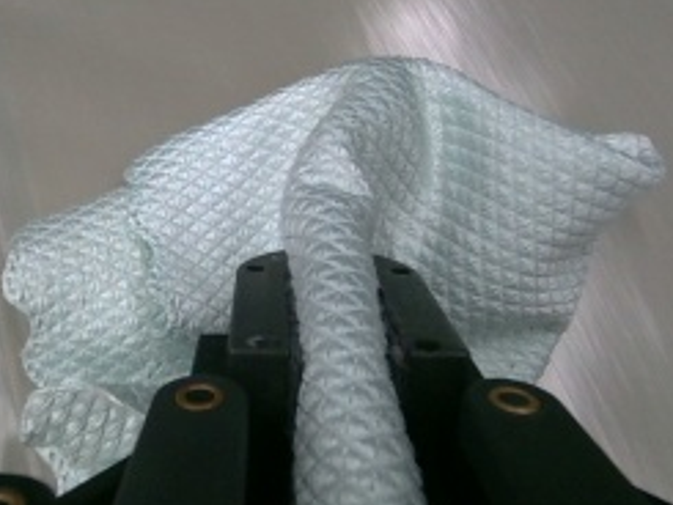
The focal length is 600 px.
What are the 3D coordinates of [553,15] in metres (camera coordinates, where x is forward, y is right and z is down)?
(0.401, 0.137, -0.152)

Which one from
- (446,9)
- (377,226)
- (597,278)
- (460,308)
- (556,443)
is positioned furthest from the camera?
(446,9)

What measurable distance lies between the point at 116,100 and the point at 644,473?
34.1cm

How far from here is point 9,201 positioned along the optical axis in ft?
1.003

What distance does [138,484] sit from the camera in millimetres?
58

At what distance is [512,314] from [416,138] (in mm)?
56

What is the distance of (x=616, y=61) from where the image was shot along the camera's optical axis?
0.395 metres

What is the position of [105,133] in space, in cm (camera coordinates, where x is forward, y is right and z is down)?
(32.7, -13.1, -6.8)

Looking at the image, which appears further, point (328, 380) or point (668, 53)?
point (668, 53)

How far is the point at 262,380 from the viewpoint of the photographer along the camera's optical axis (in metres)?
0.079

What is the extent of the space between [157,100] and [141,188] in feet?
0.648

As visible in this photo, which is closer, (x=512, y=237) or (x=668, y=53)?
(x=512, y=237)

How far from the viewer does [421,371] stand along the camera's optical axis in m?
0.083

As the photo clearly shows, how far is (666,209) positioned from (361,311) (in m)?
0.329

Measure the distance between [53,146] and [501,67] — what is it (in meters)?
0.271

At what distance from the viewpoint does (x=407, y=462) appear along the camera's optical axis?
76 millimetres

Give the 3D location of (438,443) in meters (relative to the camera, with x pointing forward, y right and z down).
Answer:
(0.084, 0.014, 0.026)

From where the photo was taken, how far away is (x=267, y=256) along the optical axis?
0.393ft

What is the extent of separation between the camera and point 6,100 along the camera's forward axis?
0.325 meters

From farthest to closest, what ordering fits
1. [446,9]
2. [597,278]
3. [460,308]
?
[446,9] → [597,278] → [460,308]

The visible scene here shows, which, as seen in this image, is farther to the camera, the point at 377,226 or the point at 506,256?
the point at 506,256

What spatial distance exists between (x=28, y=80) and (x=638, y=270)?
362mm

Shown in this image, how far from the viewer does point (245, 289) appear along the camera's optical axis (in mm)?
96
